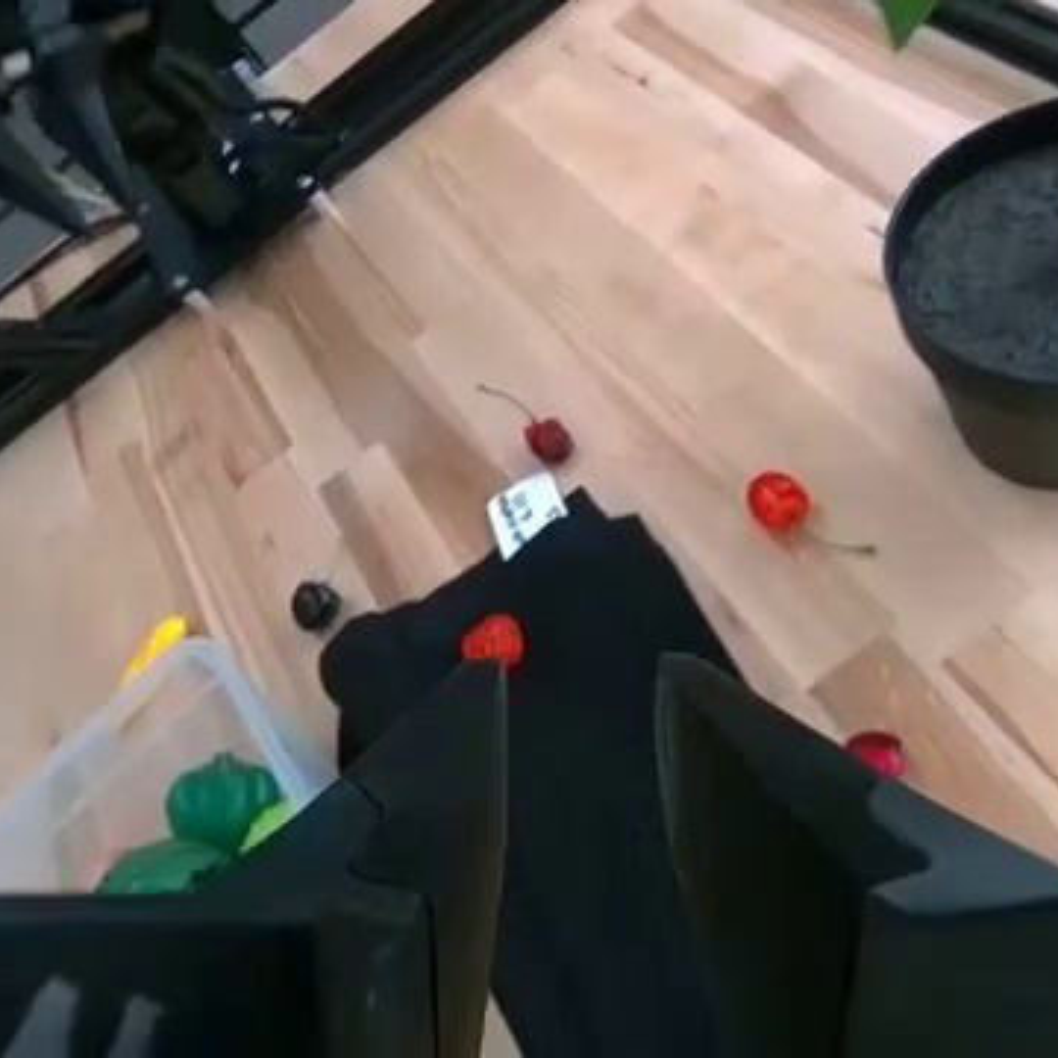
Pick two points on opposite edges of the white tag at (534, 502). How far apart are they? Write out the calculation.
Actual size ≈ 3.7 cm
Edges: (495, 532), (557, 486)
Size in pixels = √((557 - 495)² + (532 - 486)²) = 77 px
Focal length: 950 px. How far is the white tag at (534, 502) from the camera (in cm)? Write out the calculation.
Distance = focal length × actual size / size in pixels = 950 × 3.7 / 77 = 45.6 cm
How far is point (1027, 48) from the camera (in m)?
0.461
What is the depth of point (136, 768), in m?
0.416
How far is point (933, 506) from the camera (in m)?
0.382
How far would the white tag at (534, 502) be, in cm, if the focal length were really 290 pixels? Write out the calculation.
Distance = focal length × actual size / size in pixels = 290 × 3.7 / 77 = 13.9 cm
